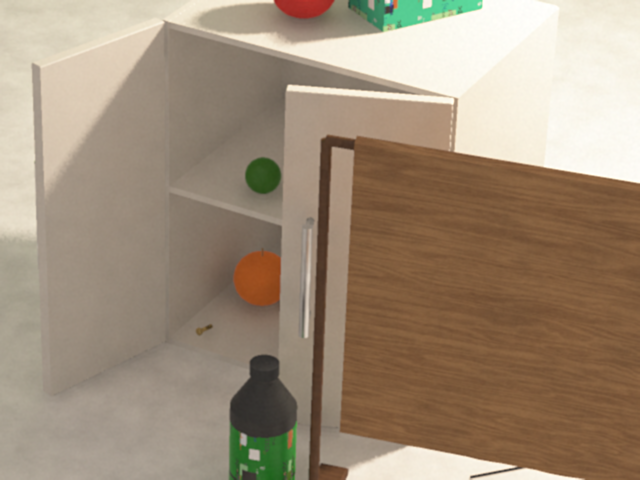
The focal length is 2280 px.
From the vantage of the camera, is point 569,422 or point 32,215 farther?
point 32,215

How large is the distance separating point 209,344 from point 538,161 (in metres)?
0.423

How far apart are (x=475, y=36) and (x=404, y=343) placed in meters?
0.384

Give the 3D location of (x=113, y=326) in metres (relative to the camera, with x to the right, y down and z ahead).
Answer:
(-0.228, 0.095, 2.512)

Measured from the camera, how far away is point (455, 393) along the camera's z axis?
7.139ft

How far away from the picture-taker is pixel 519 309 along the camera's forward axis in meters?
2.112

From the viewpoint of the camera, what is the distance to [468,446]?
2200mm

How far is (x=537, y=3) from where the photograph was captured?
2.455 meters

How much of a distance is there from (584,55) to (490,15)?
876mm

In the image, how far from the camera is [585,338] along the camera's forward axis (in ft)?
6.909

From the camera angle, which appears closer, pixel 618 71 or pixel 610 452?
pixel 610 452

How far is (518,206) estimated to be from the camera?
81.19 inches

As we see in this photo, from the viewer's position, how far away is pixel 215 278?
264.9cm

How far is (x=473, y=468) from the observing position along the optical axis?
2.398 m

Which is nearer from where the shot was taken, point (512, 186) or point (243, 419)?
point (512, 186)

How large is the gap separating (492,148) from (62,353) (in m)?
0.516

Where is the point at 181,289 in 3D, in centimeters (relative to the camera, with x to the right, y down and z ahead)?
(-15.7, 5.6, 257.8)

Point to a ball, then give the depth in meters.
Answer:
(263, 175), 2.450 meters
